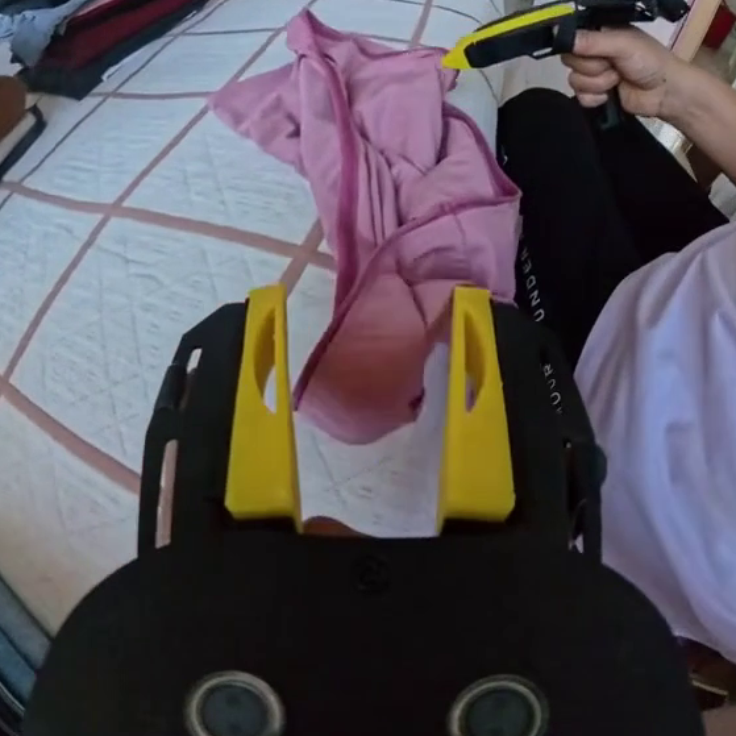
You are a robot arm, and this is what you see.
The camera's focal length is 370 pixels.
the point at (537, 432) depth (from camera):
78mm
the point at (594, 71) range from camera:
198mm
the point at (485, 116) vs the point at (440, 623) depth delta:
295mm
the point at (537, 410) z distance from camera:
81mm
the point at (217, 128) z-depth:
311mm
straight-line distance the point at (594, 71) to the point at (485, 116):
163mm
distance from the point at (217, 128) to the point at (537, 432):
399mm
